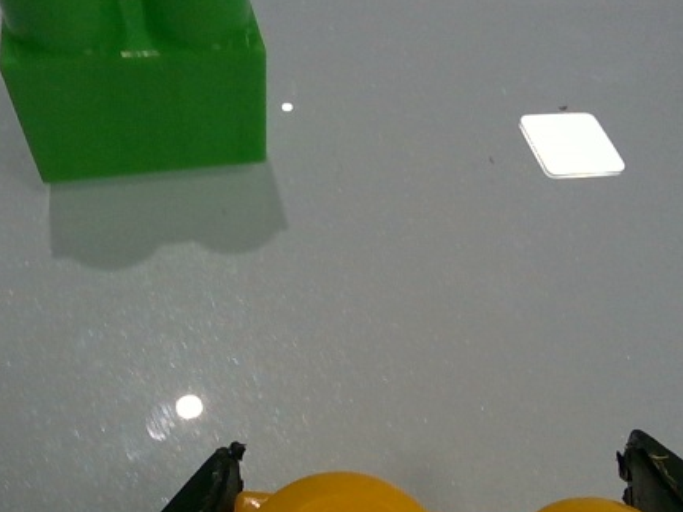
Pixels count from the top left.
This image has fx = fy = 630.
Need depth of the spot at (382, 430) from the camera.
143mm.
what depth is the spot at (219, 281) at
166mm.
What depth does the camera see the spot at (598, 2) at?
301mm.
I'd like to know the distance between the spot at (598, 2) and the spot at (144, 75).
231mm.
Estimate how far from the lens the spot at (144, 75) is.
161mm.
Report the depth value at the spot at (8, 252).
165mm.
